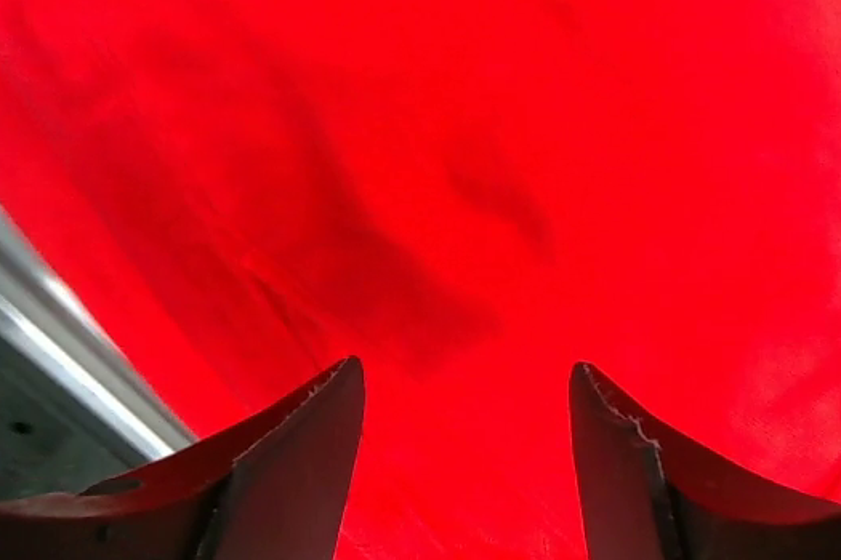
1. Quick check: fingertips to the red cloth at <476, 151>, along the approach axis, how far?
The gripper's remaining advance to be level with the red cloth at <476, 151> is 1.7 inches.
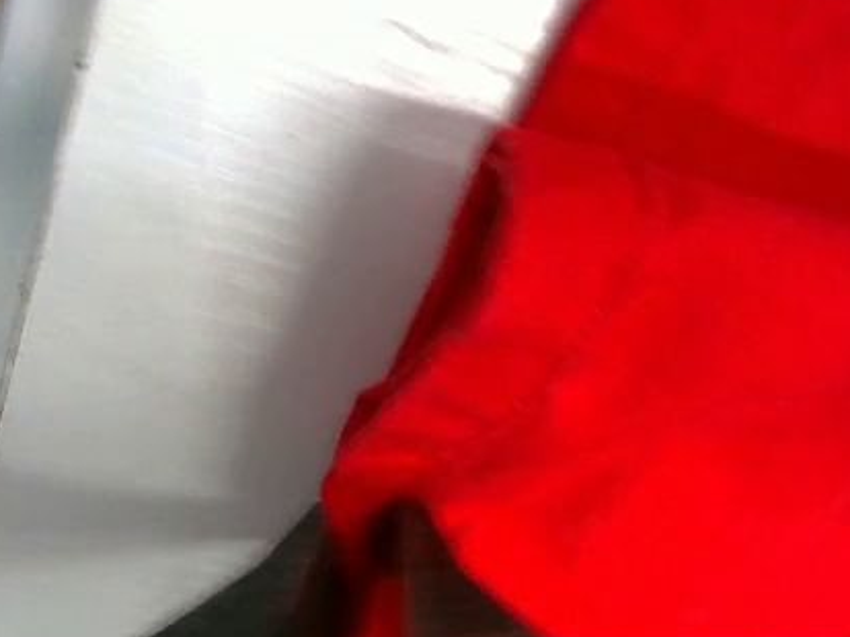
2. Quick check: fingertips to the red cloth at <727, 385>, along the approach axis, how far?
The gripper's remaining advance to be level with the red cloth at <727, 385> is 1.0 inches.
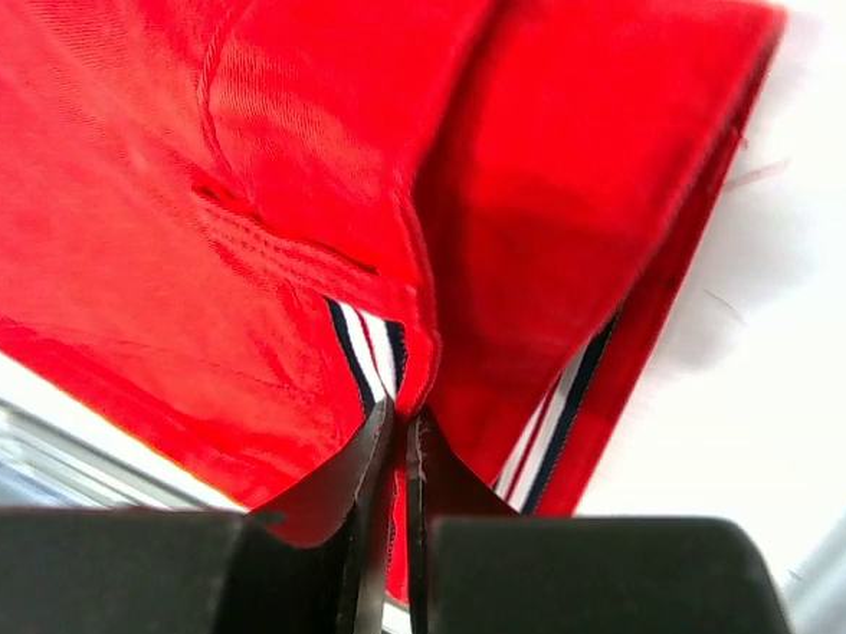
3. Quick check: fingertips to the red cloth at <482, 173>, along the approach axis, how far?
The gripper's remaining advance to be level with the red cloth at <482, 173> is 1.5 inches.
